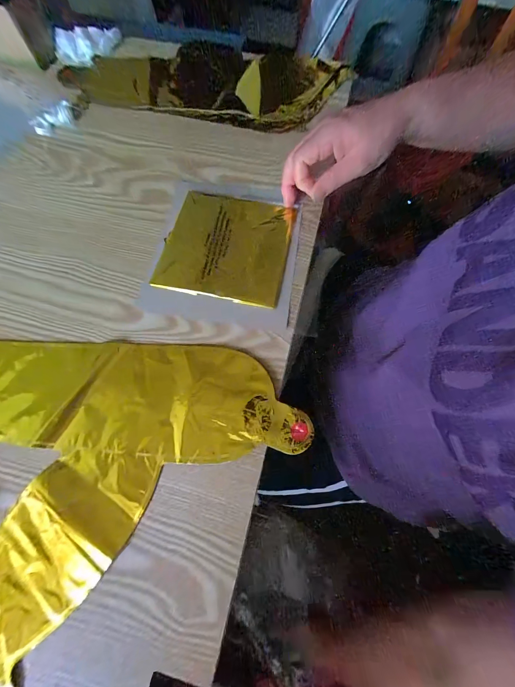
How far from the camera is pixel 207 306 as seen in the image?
28.8cm

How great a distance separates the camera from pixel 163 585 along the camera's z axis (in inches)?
8.25

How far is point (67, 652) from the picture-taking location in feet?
0.643

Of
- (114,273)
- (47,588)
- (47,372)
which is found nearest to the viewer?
(47,588)

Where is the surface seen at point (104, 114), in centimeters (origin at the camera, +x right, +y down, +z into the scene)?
(-23.6, -35.0, 40.8)

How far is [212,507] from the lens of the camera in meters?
0.228

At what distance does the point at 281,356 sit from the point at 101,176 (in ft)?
1.165

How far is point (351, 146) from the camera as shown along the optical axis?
0.903 feet

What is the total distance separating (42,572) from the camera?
0.695 feet

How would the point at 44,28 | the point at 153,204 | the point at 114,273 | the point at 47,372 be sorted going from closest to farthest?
the point at 47,372, the point at 114,273, the point at 153,204, the point at 44,28

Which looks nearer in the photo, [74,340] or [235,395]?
[235,395]

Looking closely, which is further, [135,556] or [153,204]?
[153,204]

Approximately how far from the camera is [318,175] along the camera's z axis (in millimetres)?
293

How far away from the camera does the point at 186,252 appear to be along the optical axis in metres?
0.313

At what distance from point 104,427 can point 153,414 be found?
4.6 centimetres

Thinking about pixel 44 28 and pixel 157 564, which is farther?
pixel 44 28

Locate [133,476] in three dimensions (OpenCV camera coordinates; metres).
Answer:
(-0.109, 0.116, 0.235)

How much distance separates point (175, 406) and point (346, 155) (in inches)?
12.15

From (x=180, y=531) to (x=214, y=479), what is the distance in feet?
0.153

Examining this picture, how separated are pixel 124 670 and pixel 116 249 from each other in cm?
37.9

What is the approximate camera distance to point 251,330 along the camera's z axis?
0.284m

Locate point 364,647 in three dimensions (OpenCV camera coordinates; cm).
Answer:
(9.3, 26.9, 24.0)

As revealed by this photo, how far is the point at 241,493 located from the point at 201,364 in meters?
0.120
